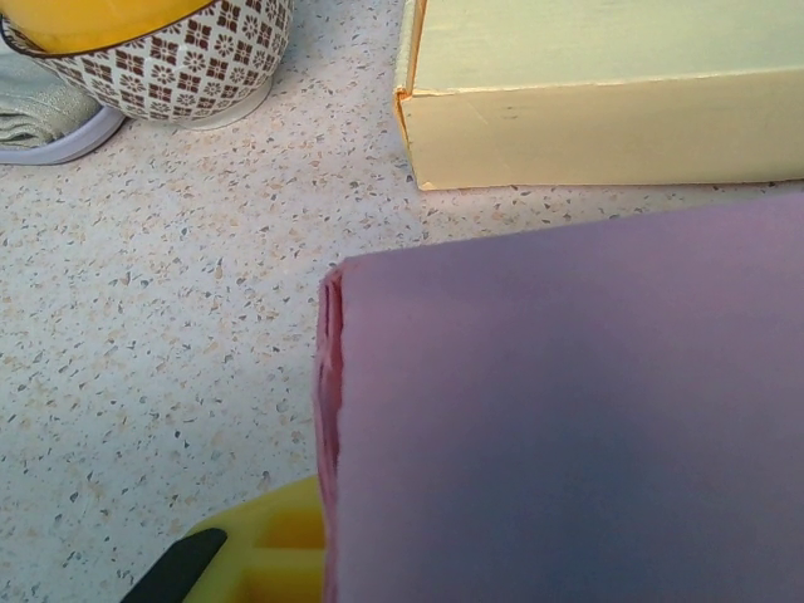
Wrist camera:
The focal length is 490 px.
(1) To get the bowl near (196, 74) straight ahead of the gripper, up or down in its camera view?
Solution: up
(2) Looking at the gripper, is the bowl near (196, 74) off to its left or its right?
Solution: left
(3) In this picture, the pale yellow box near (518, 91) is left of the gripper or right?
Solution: right
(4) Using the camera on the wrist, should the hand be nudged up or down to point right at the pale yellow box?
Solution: up
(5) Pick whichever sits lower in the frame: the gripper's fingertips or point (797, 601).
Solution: point (797, 601)
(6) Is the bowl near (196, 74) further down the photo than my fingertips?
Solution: no
